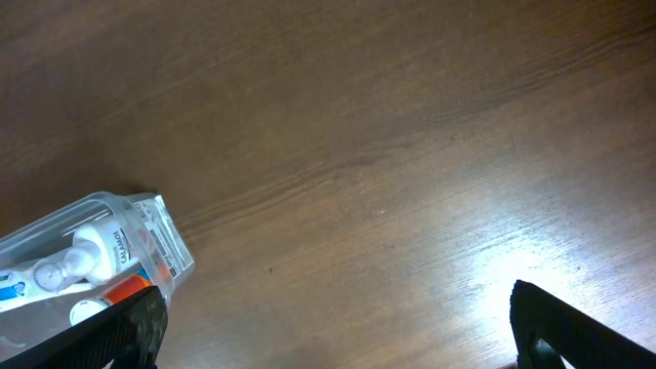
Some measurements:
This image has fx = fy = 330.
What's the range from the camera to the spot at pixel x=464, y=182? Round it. About 0.40 metres
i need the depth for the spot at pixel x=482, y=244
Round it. About 0.40 metres
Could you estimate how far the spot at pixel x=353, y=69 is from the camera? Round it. About 0.39 metres
